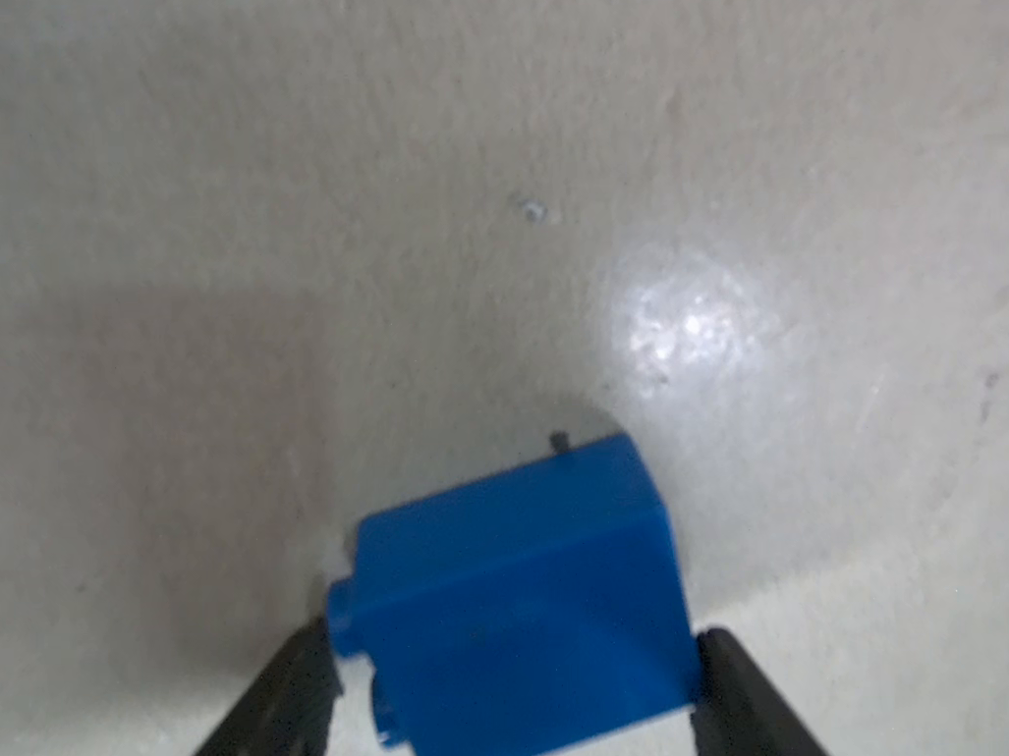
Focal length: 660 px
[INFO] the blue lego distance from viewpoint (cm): 7.8
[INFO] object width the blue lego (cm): 3.8
